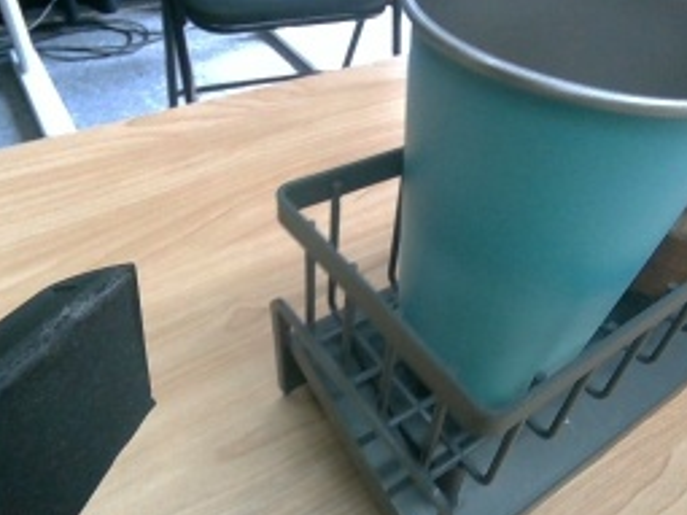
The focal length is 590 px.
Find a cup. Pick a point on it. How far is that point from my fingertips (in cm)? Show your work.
Where the fingertips would meet: at (422, 306), depth ~ 11.2 cm
Cup: at (585, 128), depth ~ 10.6 cm
Forward = object depth - fingertip depth = 10.6 - 11.2 = -0.6 cm
Right of the fingertips ~ 2.9 cm
Down from the fingertips ~ -3.3 cm
Total distance = sqrt(forward**2 + right**2 + down**2) = sqrt((-0.6)**2 + 2.9**2 + (-3.3)**2) = 4.4 cm
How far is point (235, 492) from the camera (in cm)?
20.6
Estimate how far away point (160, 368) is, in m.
0.241
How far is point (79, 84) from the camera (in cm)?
156.7
